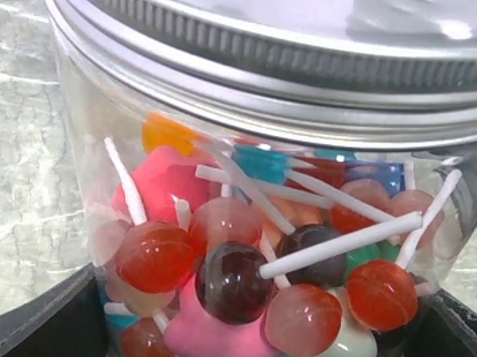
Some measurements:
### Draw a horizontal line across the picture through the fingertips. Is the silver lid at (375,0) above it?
Yes

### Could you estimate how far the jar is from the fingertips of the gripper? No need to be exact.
0.09 m

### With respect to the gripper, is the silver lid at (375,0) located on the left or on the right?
Right

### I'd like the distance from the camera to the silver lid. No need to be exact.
0.07 m

